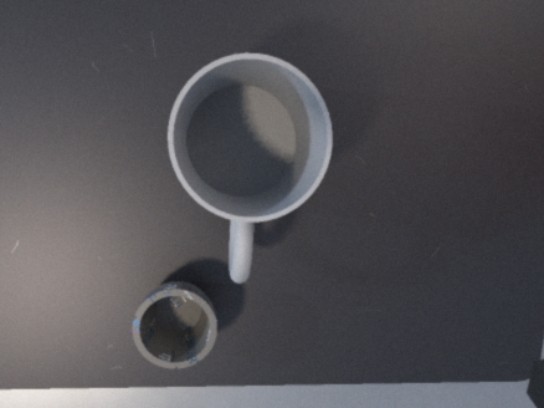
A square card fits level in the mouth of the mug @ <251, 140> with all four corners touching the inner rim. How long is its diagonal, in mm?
Around 71mm.
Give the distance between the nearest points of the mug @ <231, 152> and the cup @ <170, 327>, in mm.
Around 22mm.
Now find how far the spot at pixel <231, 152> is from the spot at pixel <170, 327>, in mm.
Around 118mm.
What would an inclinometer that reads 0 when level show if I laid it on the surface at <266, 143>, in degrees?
Around 0 deg.
